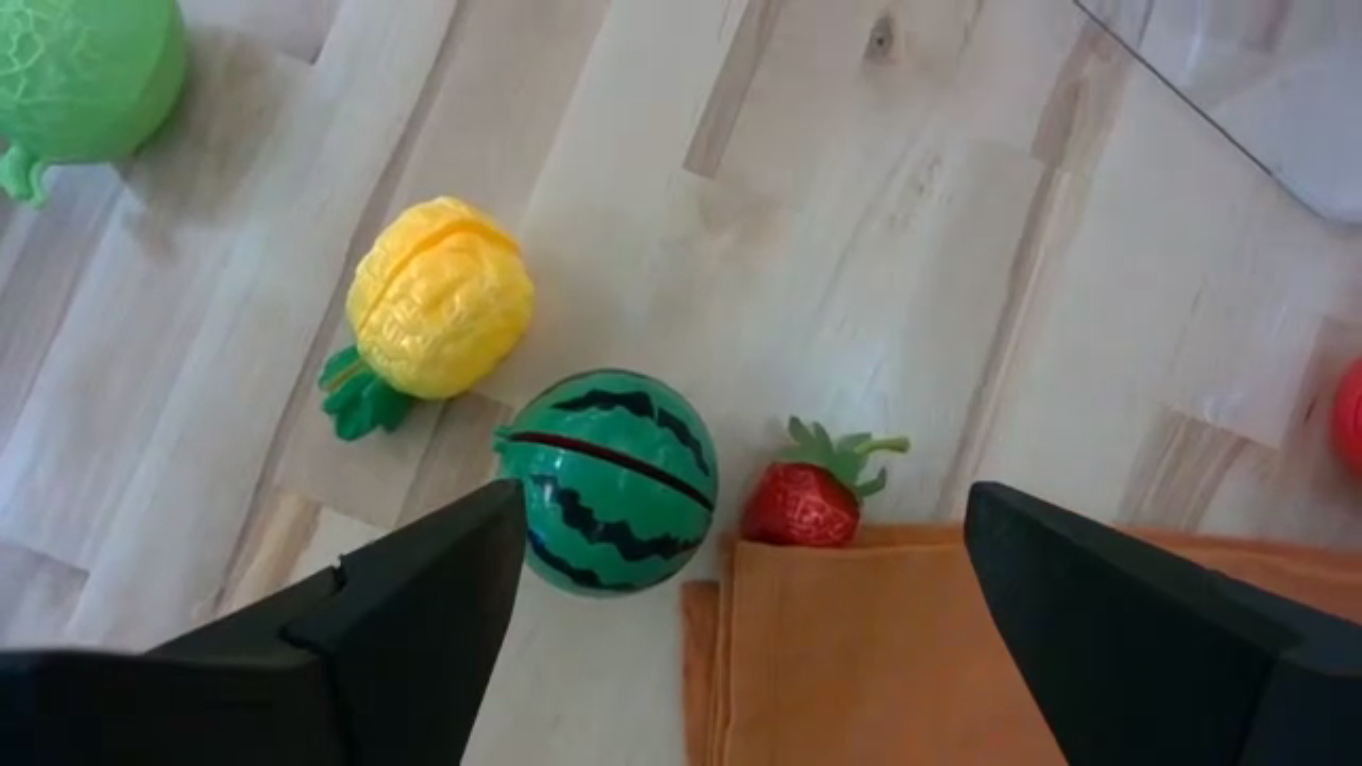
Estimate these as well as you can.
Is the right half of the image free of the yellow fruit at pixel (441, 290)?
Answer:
yes
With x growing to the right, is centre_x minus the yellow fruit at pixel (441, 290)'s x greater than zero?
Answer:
yes
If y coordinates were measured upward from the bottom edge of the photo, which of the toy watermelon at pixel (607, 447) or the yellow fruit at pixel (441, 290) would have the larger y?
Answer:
the yellow fruit
